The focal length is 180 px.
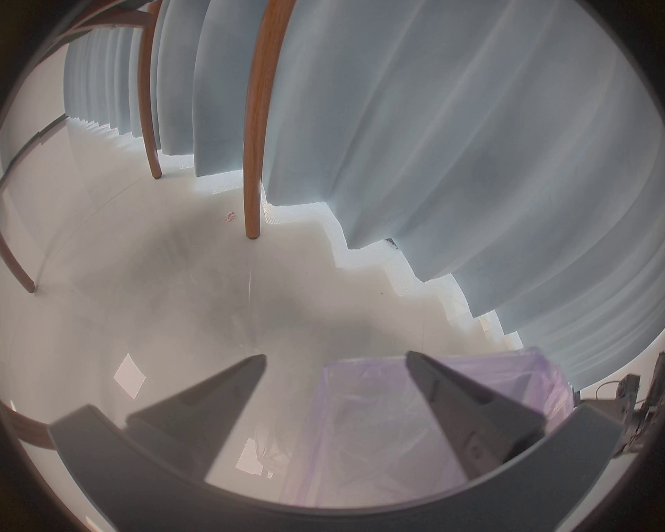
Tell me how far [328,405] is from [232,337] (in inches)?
6.62

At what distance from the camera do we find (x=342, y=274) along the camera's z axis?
358 millimetres

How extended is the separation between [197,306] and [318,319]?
0.626ft

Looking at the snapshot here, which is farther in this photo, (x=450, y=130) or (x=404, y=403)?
(x=404, y=403)

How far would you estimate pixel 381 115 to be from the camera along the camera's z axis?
237mm

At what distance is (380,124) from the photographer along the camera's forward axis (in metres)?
0.245

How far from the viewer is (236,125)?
273 mm

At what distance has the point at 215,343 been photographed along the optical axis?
0.693 feet

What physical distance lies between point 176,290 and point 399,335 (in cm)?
39.9

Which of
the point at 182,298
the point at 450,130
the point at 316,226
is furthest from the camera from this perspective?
the point at 316,226

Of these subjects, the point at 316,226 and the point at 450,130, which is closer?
the point at 450,130

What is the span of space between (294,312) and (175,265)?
219mm

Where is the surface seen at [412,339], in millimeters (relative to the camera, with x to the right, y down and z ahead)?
(162, 147, 331)

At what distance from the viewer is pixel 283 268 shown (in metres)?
0.317

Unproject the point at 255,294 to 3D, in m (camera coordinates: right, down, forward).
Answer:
(-0.123, 0.045, 0.272)

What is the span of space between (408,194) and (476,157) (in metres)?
0.142

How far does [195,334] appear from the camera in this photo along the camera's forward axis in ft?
0.674

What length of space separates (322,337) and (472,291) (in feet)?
1.310

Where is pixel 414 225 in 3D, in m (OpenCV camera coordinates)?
(0.178, -0.090, 0.365)

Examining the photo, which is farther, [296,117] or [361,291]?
[361,291]

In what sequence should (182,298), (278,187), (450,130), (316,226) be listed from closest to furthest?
(450,130)
(182,298)
(278,187)
(316,226)

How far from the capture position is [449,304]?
1.422 ft

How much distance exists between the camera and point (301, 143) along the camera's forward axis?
0.274 metres
